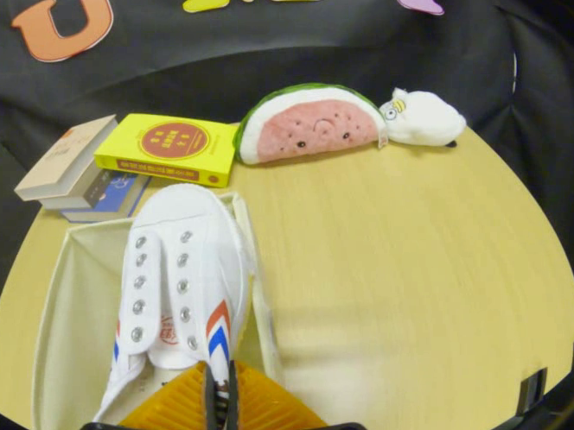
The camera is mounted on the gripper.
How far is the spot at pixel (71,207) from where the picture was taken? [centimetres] 43.2 cm
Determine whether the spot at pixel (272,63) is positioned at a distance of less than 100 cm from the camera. yes
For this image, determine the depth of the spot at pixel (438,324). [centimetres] 28.8 cm
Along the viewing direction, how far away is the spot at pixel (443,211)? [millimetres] 428 mm
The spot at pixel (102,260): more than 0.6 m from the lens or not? no
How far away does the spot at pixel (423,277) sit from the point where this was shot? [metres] 0.343 m
